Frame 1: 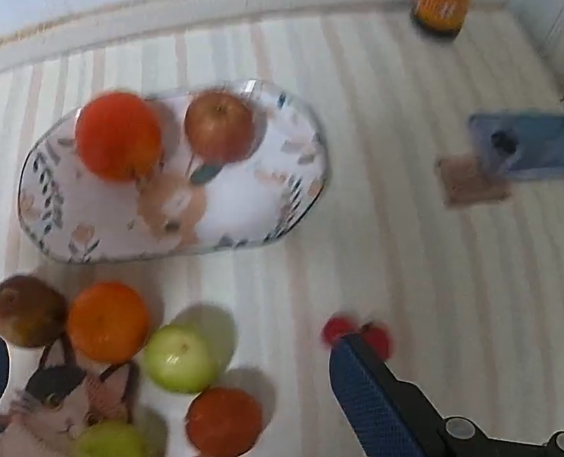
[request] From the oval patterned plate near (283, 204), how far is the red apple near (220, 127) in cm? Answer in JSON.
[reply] {"estimate_cm": 8.3}
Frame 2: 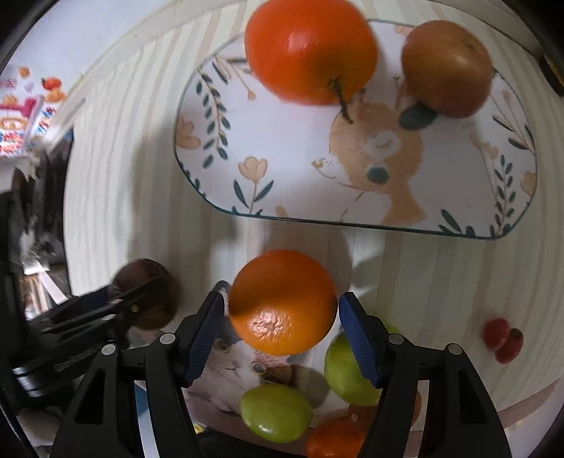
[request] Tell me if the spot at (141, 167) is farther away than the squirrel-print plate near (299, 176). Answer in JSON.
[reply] {"estimate": true}
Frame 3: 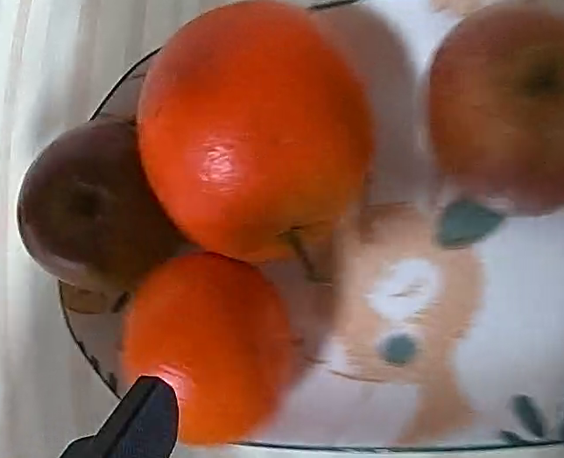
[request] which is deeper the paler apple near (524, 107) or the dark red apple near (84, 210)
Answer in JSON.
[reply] {"estimate": "dark red apple"}
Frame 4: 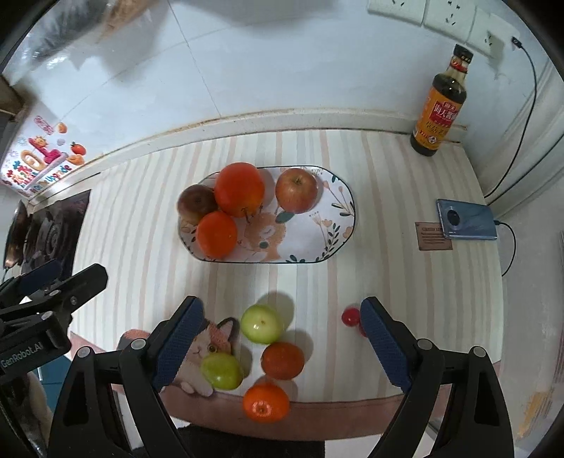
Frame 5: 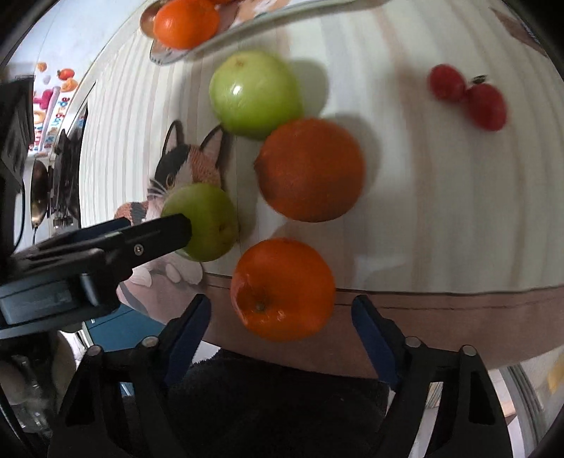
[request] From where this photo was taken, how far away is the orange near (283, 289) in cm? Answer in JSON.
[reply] {"estimate_cm": 10.9}
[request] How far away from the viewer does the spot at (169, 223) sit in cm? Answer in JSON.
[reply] {"estimate_cm": 10.3}
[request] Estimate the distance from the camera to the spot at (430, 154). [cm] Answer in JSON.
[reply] {"estimate_cm": 10.2}
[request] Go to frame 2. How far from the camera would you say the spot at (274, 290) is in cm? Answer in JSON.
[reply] {"estimate_cm": 10.4}
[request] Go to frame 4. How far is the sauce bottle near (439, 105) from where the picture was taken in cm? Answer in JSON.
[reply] {"estimate_cm": 23.0}
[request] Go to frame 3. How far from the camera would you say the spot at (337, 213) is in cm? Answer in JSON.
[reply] {"estimate_cm": 15.5}
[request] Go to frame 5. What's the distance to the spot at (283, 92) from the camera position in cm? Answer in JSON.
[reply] {"estimate_cm": 9.4}
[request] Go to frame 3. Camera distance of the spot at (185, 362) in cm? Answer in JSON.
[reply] {"estimate_cm": 15.4}
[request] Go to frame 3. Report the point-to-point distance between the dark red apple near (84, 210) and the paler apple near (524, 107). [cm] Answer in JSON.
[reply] {"estimate_cm": 14.0}
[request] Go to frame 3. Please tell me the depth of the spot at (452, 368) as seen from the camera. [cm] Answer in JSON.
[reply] {"estimate_cm": 17.6}
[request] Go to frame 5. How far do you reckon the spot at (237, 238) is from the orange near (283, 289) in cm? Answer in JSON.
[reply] {"estimate_cm": 7.0}
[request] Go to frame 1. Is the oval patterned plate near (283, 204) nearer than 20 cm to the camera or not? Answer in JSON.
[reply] {"estimate": false}
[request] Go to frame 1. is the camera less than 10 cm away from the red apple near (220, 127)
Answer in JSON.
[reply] {"estimate": false}
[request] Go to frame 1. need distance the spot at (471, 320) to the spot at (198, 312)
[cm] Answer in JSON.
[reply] {"estimate_cm": 23.3}
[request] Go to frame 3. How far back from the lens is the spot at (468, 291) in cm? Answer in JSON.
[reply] {"estimate_cm": 17.9}
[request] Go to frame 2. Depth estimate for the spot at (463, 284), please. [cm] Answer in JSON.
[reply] {"estimate_cm": 11.4}
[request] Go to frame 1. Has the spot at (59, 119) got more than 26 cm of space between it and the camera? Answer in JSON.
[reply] {"estimate": true}
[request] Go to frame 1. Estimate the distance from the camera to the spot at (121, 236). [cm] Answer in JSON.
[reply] {"estimate_cm": 35.3}
